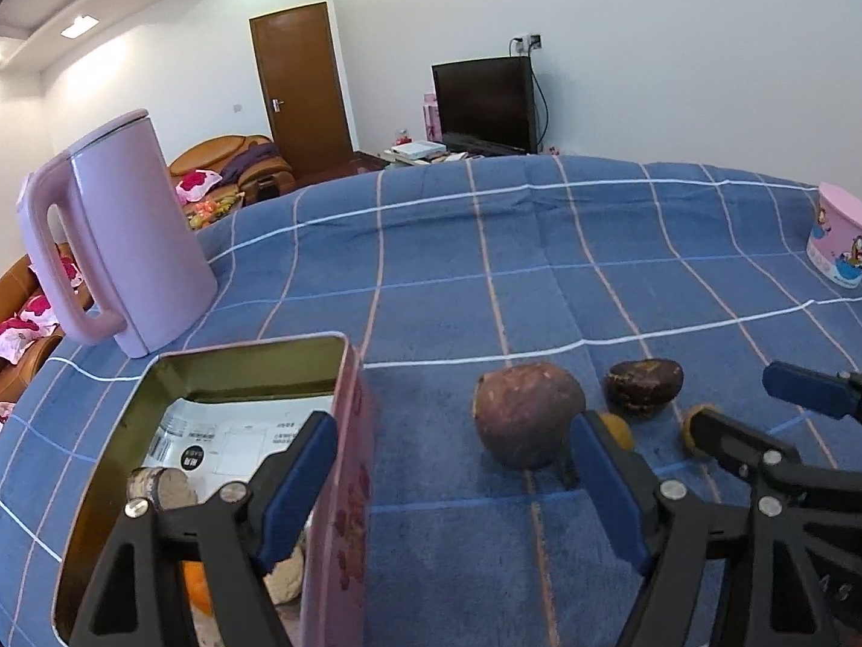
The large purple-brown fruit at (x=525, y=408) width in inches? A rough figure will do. 2 inches
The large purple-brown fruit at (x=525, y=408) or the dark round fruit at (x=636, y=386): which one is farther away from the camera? the dark round fruit
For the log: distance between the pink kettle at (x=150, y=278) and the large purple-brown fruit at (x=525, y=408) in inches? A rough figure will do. 13 inches
